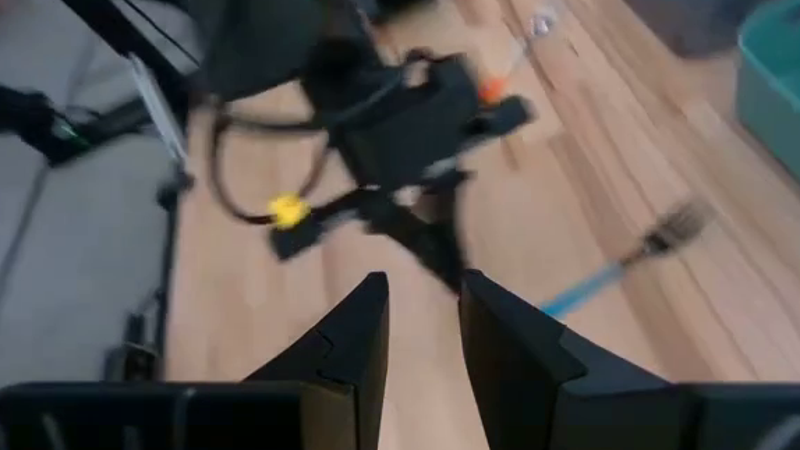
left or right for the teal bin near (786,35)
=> Pretty sure it's right.
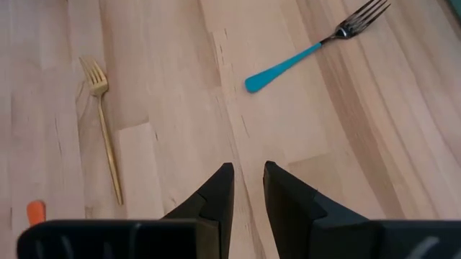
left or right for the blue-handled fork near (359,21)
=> Pretty sure it's right.
